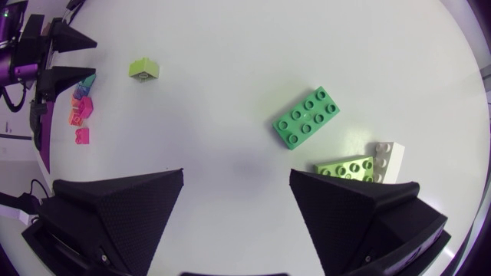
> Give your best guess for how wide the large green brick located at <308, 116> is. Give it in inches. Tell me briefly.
Around 1.2 inches, I'd say.
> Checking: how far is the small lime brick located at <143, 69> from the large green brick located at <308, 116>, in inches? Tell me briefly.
Roughly 7.7 inches.
